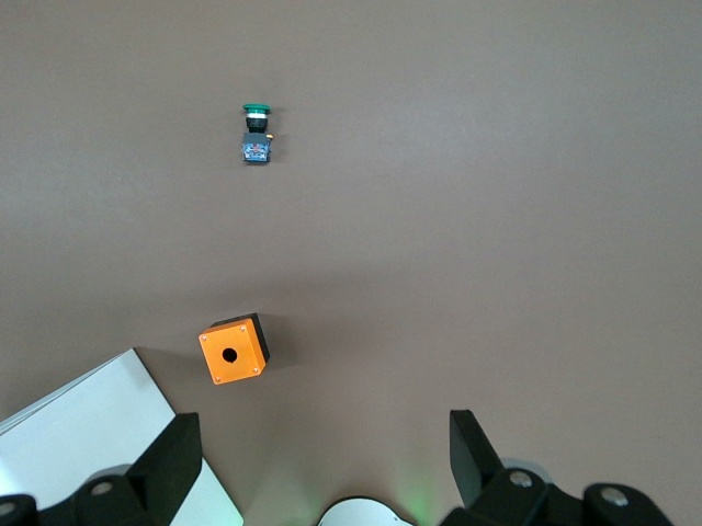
Q1. Please tell me the depth of the surface at x=21, y=111 as seen from the camera. [centimetres] A rough figure will do. Reply in plain English.
A1. 62 cm, roughly.

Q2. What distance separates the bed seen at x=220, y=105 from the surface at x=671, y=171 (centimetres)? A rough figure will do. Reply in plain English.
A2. There isn't a bed in this view.

Q3. Could you check if the surface at x=194, y=249 is closer to the camera than 30 cm? Reply YES or NO.
A3. NO

Q4. Locate the button with one point.
A4. x=255, y=132

